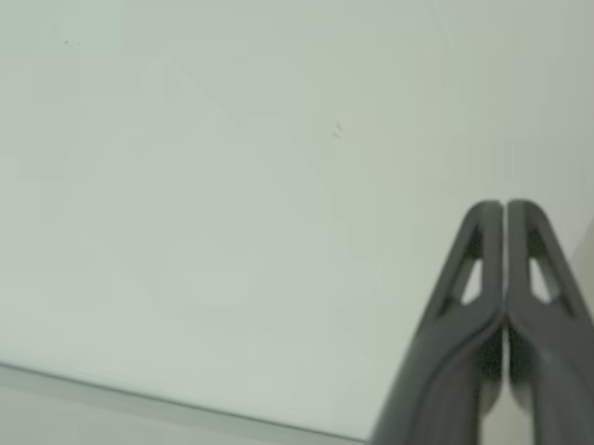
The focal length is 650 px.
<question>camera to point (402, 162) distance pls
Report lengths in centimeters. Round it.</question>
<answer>It's 75 cm away.</answer>
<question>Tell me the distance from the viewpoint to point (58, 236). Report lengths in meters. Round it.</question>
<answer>Estimated at 0.92 m.</answer>
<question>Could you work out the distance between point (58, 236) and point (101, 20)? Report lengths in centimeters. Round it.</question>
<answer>About 33 cm.</answer>
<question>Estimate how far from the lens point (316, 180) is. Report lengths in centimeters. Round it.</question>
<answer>About 80 cm.</answer>
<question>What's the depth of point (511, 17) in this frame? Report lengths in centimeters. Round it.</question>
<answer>59 cm.</answer>
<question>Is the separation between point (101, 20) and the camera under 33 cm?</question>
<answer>No</answer>
